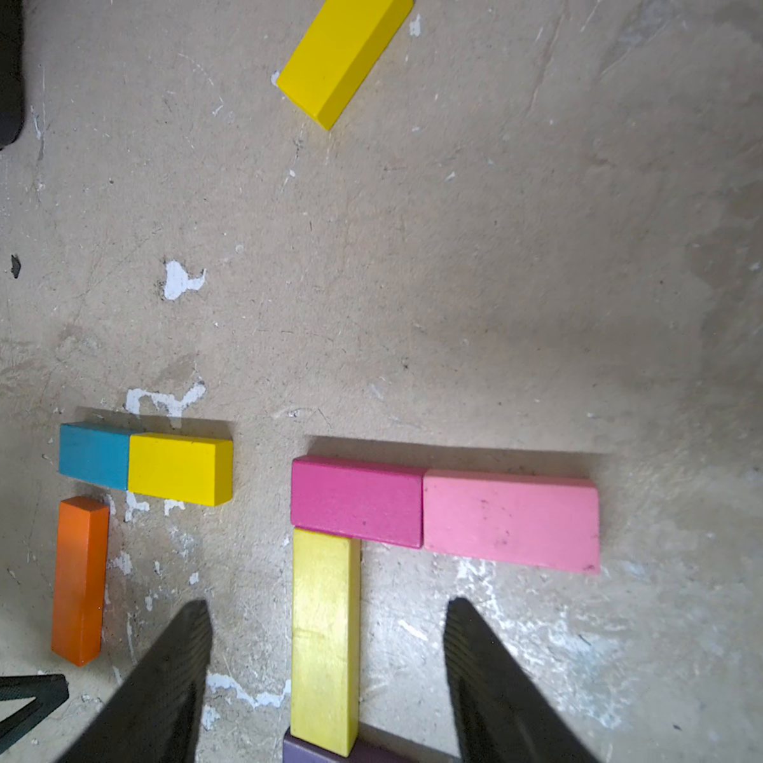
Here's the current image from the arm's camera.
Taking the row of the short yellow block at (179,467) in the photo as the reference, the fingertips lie below it.
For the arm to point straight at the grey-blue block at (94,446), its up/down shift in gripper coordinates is 0.058 meters down.
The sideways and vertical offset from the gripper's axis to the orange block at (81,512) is 0.146 meters to the left and 0.094 meters down.
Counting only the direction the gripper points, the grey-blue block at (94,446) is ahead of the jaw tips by 0.146 meters.
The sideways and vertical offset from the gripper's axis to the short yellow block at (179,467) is 0.076 meters to the left and 0.051 meters down.
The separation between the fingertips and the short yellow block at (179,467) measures 0.150 meters.
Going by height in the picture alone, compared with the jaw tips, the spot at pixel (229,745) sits lower.
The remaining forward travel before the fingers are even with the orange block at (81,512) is 0.134 meters.
